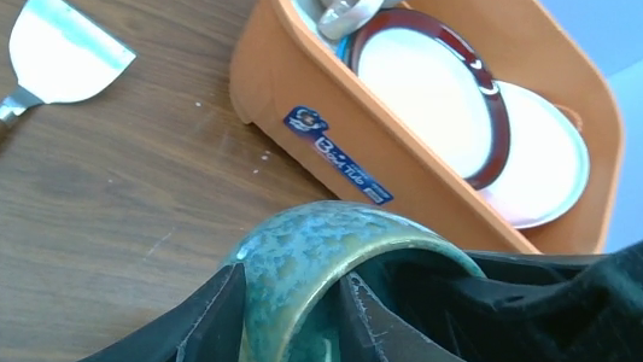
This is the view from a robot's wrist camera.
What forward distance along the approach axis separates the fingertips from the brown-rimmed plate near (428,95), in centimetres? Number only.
32.2
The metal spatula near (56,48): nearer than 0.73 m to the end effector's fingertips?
Yes.
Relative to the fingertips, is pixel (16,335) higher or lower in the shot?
Lower.
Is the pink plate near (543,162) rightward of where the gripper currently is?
Yes.
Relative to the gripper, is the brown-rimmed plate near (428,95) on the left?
No.
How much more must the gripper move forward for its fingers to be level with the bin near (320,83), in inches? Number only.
8.9
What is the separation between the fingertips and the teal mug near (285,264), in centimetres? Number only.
0.7
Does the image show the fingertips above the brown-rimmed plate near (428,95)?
No.
